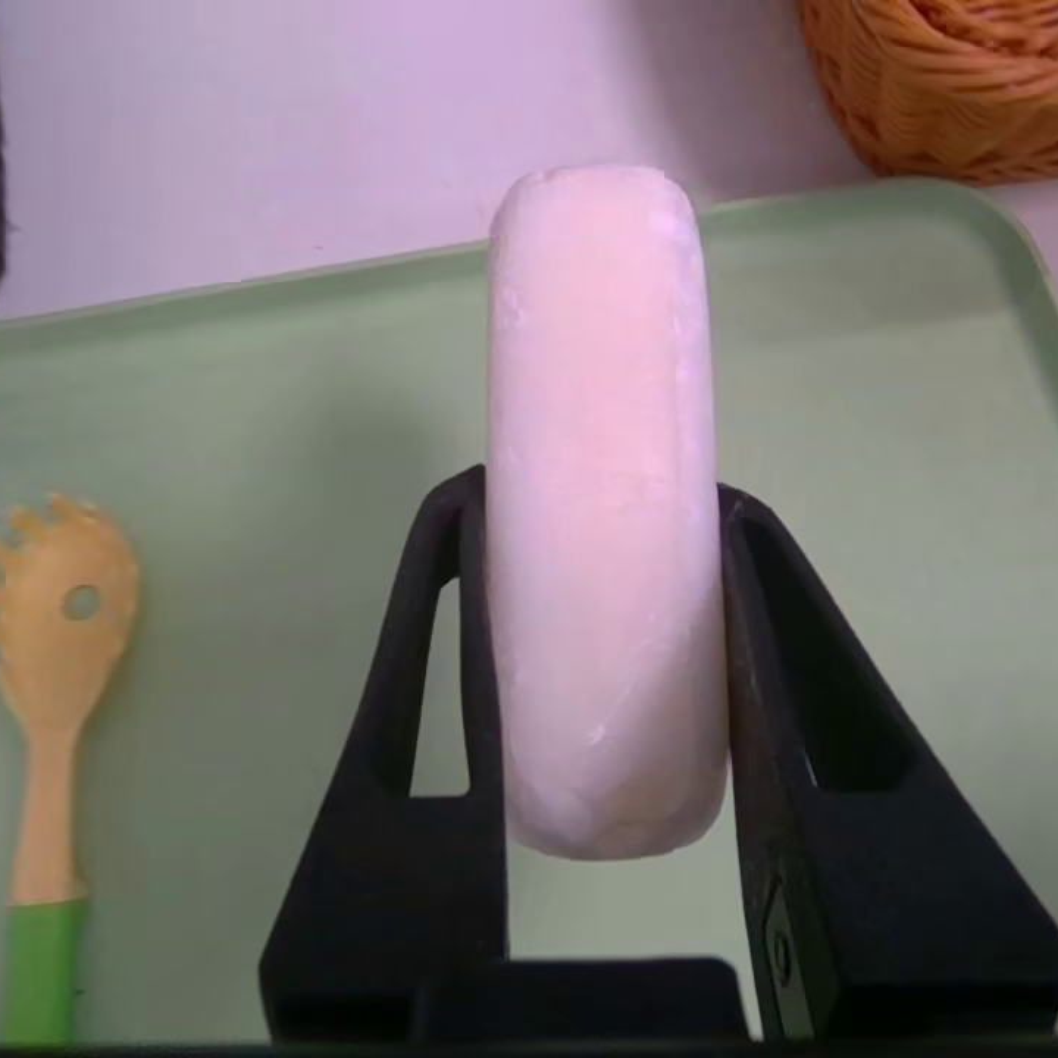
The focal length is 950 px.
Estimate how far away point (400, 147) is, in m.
0.313
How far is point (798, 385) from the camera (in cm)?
27.8
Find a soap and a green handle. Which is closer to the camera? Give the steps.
Soap: pixel (604, 479), depth ≈ 10.3 cm
Green handle: pixel (43, 923), depth ≈ 21.3 cm
Compare the depths: 10.3 < 21.3
Closer to the camera: soap
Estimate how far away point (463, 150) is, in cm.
31.3
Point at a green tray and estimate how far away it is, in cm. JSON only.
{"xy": [259, 409], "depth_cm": 27.3}
